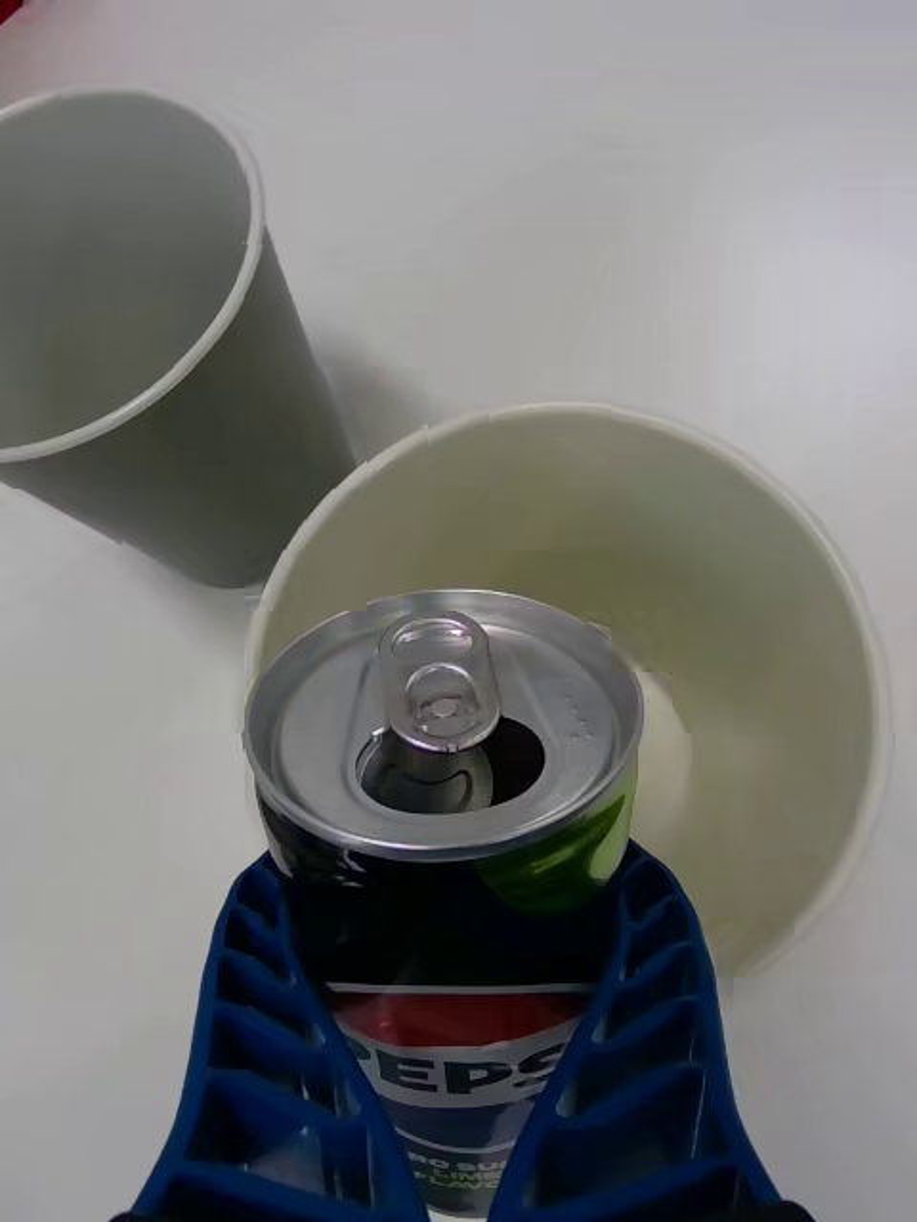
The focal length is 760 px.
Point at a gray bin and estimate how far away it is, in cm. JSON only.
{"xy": [132, 363], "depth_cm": 49.3}
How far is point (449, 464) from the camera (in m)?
0.293
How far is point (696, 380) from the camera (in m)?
0.518
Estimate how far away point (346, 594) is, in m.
0.307
